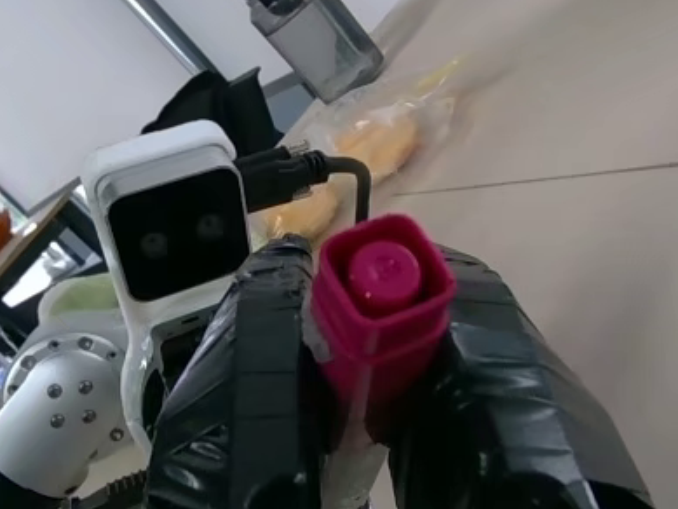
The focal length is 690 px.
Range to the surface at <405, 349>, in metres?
Approx. 0.064m.

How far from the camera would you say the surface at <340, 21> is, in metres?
Approx. 0.647m.

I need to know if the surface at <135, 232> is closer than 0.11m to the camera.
No.

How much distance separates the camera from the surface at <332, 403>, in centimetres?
Approx. 7.1cm.

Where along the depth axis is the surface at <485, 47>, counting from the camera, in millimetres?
Approx. 523mm.

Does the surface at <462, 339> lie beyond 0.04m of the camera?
Yes.

